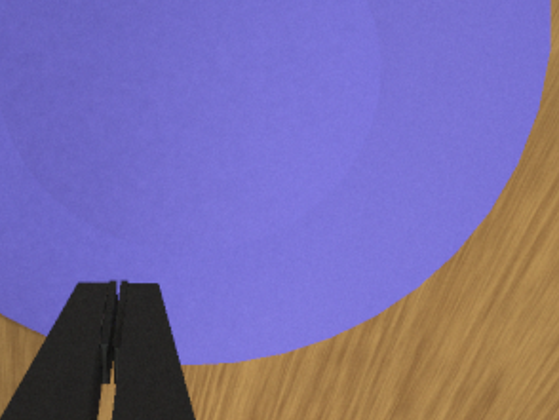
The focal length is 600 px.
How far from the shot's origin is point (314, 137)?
247mm

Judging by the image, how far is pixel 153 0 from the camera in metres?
0.210

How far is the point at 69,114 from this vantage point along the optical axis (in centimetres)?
22.8

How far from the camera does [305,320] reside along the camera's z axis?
0.281 metres

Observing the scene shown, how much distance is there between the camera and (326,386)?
329mm

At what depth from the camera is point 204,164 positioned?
0.247m

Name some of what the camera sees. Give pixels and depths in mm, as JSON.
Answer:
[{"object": "plate", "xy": [189, 18], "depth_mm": 215}]

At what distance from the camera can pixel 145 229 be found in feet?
0.854

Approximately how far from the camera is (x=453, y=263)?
0.294 meters
